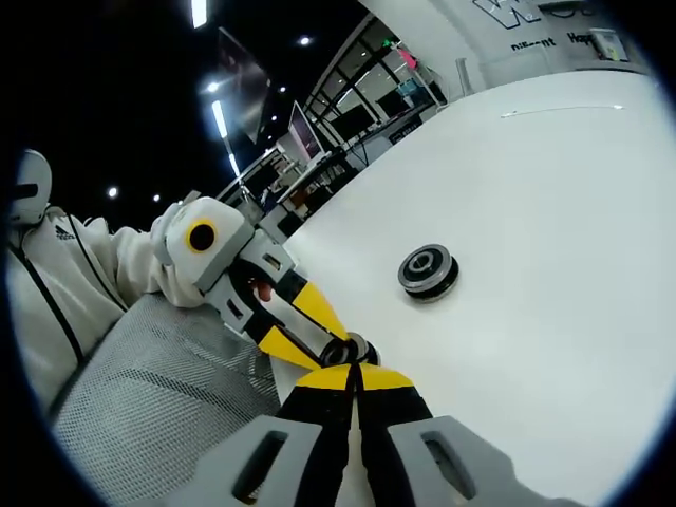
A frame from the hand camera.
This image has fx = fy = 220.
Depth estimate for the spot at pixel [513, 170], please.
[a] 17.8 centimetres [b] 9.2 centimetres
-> a
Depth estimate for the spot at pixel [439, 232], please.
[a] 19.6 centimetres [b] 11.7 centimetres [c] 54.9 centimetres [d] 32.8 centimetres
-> a
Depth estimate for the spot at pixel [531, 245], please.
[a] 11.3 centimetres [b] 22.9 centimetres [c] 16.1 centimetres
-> a
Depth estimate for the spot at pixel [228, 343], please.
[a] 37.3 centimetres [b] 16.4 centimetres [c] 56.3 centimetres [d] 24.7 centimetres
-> d
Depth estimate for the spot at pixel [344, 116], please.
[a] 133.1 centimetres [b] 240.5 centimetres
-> b
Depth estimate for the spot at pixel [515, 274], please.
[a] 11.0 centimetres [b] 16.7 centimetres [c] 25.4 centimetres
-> a
